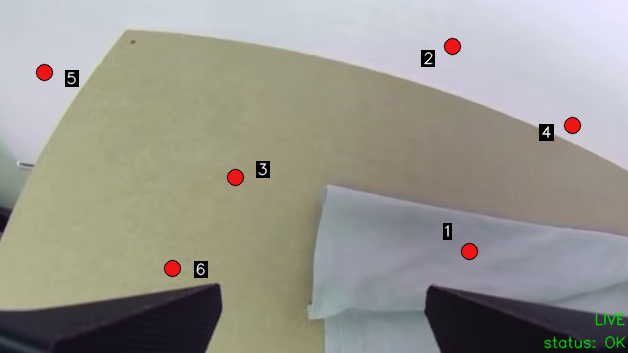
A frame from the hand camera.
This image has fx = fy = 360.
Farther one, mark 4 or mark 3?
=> Mark 4.
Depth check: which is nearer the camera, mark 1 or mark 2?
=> Mark 1.
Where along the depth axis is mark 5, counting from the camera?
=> 43.4cm.
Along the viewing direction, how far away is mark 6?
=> 23.8cm.
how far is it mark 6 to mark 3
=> 9.4cm.
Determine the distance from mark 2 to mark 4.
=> 25.6cm.
